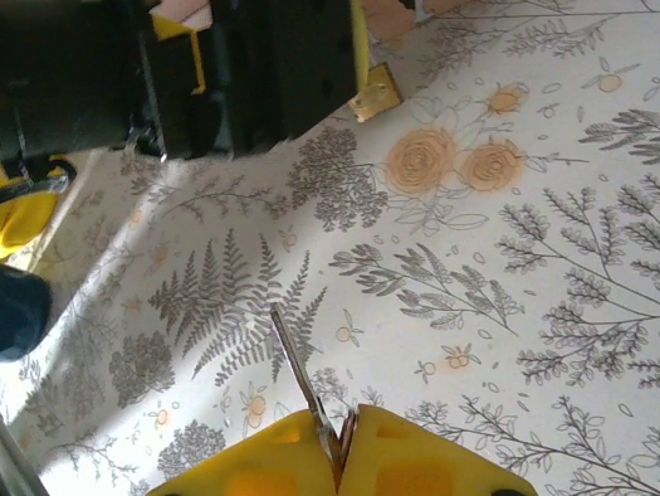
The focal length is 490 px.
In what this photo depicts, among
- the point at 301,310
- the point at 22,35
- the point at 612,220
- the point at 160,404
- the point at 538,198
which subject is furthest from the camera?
the point at 160,404

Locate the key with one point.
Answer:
[299, 365]

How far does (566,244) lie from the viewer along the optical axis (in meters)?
0.22

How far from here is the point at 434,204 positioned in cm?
26.0

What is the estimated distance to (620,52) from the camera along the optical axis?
23.1 cm

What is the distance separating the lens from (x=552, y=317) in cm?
21.0

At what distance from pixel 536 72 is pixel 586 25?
0.03m

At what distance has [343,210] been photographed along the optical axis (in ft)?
0.96

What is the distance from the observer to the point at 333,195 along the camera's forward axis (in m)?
0.30

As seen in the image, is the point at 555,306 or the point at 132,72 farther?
the point at 555,306

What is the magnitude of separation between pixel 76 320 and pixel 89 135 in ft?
0.94

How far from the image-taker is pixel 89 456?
1.137 ft

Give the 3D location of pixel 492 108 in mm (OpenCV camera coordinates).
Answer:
(86, -74, 259)

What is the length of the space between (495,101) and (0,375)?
1.581 feet

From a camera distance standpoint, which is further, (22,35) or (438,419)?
(438,419)

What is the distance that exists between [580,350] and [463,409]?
5.6cm

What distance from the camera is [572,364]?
0.20 metres

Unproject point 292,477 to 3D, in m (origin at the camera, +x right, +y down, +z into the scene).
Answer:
(-0.005, 0.033, 0.070)
